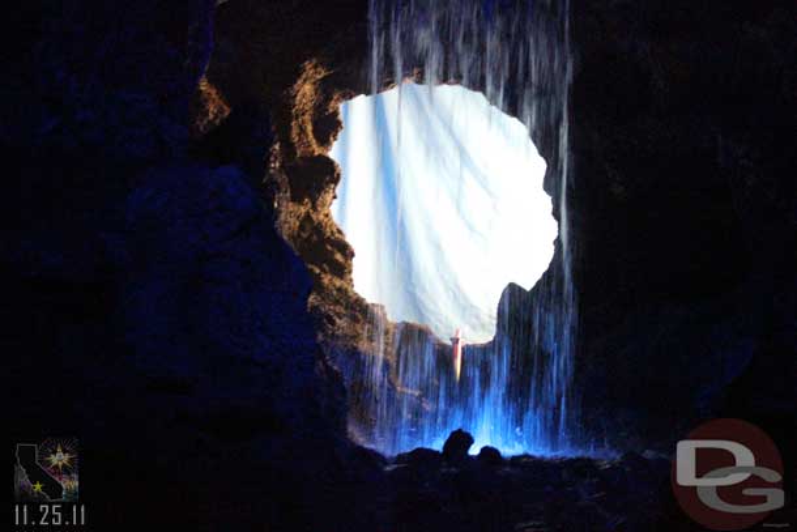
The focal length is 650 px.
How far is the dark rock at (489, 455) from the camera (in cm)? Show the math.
Edges: (476, 458), (503, 458)
True size: about 26.9 cm
Apparent size = 503 - 476 = 27 px
Distance from the camera = focal length * true size / apparent size = 650 * 26.9 / 27 = 647.6 cm
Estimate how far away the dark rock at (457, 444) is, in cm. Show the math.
Edges: (463, 429), (450, 463)
True size: about 35.8 cm
Apparent size = sqrt((463 - 450)^2 + (463 - 429)^2) = 36 px
Distance from the camera = focal length * true size / apparent size = 650 * 35.8 / 36 = 646.4 cm
